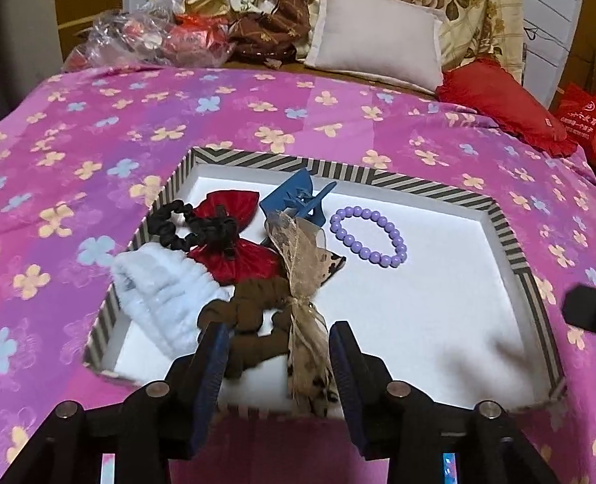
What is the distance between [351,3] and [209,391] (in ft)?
3.354

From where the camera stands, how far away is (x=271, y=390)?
0.181 m

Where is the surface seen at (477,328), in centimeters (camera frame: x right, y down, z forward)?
(15.3, 7.1, 22.6)

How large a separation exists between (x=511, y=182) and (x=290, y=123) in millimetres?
366

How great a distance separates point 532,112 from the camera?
0.587 meters

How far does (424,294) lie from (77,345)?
274 millimetres

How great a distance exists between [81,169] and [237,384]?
319 millimetres

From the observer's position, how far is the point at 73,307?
0.640ft

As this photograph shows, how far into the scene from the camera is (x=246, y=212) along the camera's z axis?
0.266 m

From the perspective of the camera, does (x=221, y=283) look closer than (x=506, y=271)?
Yes

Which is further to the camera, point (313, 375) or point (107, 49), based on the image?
point (107, 49)

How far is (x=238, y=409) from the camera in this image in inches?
6.58

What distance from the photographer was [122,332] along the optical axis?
0.181m

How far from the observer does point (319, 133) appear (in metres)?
0.387

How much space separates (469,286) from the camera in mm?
256

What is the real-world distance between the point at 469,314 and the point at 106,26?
91.0 cm

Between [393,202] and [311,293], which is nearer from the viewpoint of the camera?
[311,293]

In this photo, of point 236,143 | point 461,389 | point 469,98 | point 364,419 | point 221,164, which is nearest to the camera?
point 364,419

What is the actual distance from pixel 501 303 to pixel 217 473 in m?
0.272

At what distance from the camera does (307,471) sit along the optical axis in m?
0.148

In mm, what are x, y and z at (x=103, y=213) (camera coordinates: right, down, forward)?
(-190, -29, 266)

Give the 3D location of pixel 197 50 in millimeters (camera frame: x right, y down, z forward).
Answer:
(-245, -486, 655)

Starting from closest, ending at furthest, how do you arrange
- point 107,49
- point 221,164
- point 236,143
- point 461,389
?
point 461,389
point 221,164
point 236,143
point 107,49
